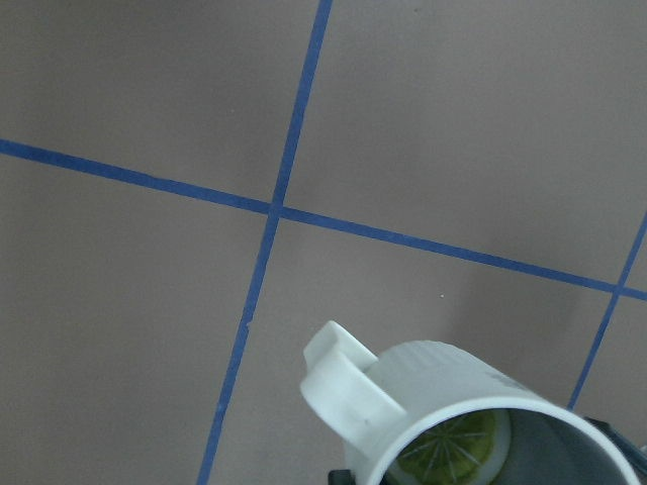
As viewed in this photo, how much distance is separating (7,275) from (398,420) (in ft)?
1.066

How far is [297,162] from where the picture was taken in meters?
0.381

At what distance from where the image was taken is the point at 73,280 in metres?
0.357

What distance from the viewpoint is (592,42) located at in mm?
426

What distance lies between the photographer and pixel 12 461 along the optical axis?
37.9 cm

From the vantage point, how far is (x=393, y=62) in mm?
381

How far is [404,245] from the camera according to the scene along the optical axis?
427mm

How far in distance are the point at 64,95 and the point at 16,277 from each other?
138 millimetres

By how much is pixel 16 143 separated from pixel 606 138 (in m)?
0.507

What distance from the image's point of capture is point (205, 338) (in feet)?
1.304

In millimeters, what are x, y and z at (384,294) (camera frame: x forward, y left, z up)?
(434, -57, -46)

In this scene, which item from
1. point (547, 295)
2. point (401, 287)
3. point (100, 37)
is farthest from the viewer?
point (547, 295)

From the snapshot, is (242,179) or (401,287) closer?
(242,179)

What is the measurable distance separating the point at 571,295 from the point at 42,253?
1.624ft

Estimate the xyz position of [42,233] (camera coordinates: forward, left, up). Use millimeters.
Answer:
(343, 206, 8)

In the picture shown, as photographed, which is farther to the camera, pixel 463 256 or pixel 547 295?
pixel 547 295

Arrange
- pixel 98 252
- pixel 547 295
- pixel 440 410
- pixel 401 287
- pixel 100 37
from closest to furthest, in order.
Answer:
1. pixel 440 410
2. pixel 100 37
3. pixel 98 252
4. pixel 401 287
5. pixel 547 295

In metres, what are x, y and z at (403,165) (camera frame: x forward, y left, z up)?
(0.406, -0.070, 0.069)

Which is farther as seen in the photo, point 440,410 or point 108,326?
point 108,326

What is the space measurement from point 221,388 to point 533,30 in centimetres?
41.5

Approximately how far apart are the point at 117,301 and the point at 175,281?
46 millimetres

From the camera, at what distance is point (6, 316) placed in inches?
13.80

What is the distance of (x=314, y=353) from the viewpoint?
181 mm
